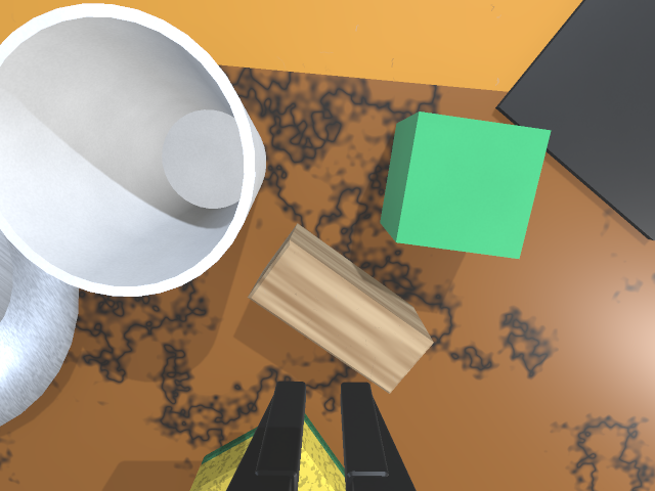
[INFO] depth at the block seen at (342, 309): 16.4 cm.
[INFO] viewer distance to the cup seen at (121, 150): 16.0 cm.
[INFO] real distance the block seen at (342, 309) to the cup seen at (121, 150): 11.1 cm.
[INFO] distance camera to the point at (491, 99): 18.9 cm.
[INFO] the point at (468, 348) camera depth: 21.6 cm.
[INFO] camera-to-point at (44, 408) distance: 22.4 cm.
[INFO] the point at (101, 184) depth estimate: 14.8 cm.
